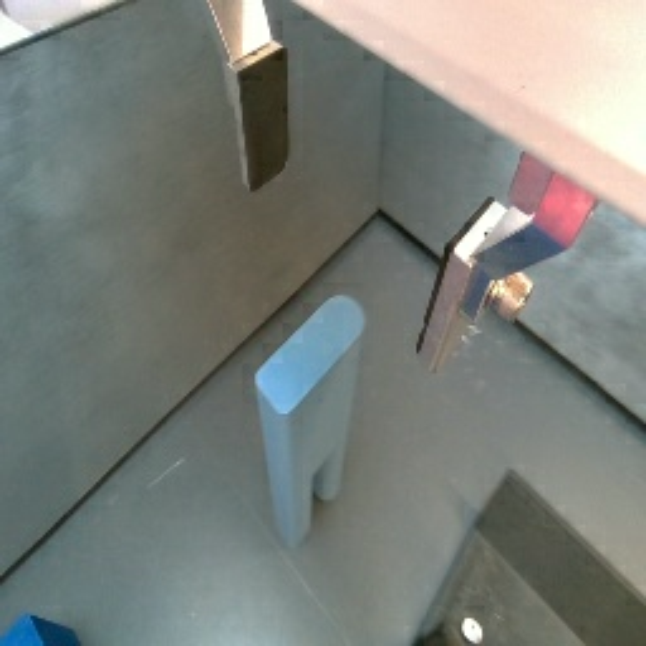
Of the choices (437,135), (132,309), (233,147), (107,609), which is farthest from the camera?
(437,135)

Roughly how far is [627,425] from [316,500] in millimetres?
258

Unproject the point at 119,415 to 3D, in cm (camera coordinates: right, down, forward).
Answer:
(-14.4, 4.9, 28.8)

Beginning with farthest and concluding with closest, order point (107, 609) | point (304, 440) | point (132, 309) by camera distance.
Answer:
point (132, 309) → point (107, 609) → point (304, 440)

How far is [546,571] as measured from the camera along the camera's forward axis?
0.827ft

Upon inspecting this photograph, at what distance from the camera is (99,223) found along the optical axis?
27.7cm

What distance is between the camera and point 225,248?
12.93 inches

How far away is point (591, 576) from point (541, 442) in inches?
3.39

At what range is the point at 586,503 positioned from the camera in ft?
0.953

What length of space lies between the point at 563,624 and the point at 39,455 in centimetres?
35.1

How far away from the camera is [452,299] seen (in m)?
0.113

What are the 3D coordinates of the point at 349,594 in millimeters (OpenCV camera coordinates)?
(22, 133, 260)

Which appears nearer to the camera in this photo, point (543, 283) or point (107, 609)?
point (107, 609)

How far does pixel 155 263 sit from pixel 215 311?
0.180 ft

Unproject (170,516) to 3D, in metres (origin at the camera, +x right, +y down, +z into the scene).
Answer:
(-0.103, 0.102, 0.280)

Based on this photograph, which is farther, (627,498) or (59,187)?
(627,498)

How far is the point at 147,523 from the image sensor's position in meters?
0.277

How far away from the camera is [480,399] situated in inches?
12.91

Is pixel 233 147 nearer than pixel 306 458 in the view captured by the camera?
No

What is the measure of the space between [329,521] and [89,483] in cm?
17.2

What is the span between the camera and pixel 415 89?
1.324 ft

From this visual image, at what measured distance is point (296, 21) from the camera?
357 millimetres

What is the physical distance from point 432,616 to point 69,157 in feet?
1.084
